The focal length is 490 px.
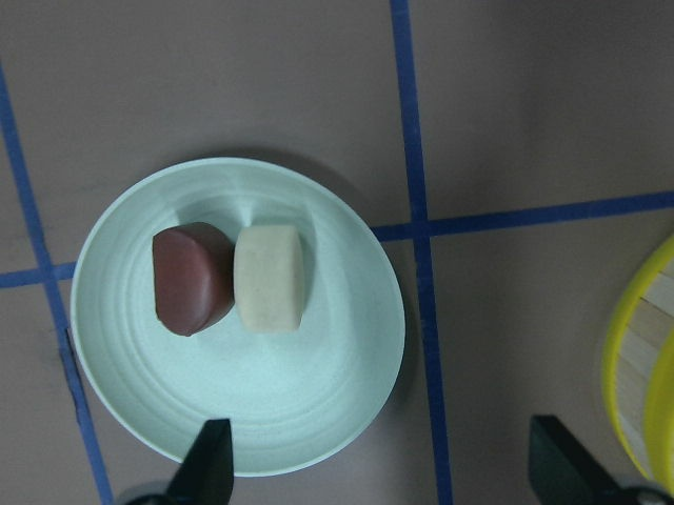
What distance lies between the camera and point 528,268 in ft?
0.961

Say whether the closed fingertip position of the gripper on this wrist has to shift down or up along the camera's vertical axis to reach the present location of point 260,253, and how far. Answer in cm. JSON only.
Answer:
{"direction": "up", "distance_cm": 5.8}

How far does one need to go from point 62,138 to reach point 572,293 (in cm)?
32.3

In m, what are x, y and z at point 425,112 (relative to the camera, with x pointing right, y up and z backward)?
(0.048, 0.080, -0.277)

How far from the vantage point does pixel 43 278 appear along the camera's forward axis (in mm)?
317

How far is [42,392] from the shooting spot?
0.337 meters

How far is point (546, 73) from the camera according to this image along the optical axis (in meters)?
0.268

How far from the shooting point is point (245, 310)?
0.272 m

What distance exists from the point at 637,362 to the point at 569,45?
7.05 inches

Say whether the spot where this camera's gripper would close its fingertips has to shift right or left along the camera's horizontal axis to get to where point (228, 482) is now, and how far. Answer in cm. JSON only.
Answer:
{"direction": "left", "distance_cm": 4.5}

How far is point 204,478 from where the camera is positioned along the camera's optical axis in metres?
0.118

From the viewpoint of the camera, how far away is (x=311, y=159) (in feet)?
0.945

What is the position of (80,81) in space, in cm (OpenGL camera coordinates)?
(-15.4, 10.1, -28.7)

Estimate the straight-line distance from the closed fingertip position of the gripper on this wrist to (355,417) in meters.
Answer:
0.143

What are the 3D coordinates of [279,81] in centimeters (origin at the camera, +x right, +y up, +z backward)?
(-3.6, 9.8, -27.9)

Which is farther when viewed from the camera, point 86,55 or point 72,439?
point 72,439

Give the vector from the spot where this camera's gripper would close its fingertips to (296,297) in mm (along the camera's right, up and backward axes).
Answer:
(-37, 33, -111)

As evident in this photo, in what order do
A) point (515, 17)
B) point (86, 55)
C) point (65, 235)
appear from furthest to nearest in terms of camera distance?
1. point (65, 235)
2. point (86, 55)
3. point (515, 17)

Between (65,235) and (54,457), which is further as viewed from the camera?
(54,457)

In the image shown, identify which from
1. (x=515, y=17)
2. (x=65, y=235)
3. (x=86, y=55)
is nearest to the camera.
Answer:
(x=515, y=17)

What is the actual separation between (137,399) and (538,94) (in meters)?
0.307

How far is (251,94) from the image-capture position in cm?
28.2

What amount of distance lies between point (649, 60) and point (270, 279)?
9.37 inches

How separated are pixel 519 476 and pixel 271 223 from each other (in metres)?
0.234

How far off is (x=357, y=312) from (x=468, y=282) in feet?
0.230

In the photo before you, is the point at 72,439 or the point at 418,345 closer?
the point at 418,345

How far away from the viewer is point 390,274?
0.895ft
